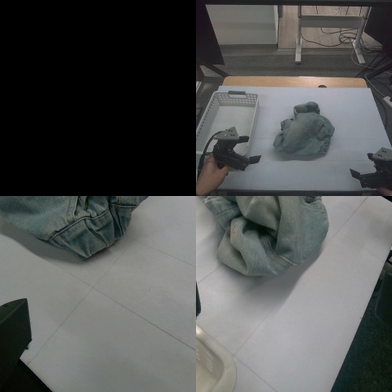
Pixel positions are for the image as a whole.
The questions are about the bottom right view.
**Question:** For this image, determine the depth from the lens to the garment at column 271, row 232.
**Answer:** 203 mm

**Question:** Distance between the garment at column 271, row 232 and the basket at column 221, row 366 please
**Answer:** 150 mm

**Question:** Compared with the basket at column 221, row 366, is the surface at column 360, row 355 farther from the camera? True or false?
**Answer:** true

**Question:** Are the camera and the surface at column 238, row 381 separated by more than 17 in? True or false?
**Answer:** false

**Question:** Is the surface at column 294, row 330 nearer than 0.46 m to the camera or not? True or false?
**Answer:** true

